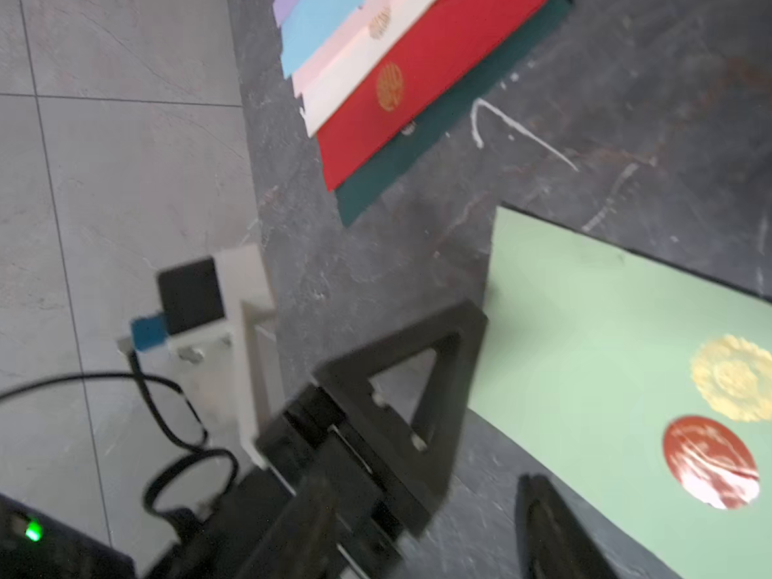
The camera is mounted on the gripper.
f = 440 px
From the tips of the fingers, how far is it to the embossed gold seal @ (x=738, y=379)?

11.3 cm.

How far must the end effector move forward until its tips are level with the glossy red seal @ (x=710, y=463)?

4.5 cm.

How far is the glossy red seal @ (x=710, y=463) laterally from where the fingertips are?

Right by 9.8 cm.

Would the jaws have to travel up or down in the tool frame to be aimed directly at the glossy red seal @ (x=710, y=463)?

Down.

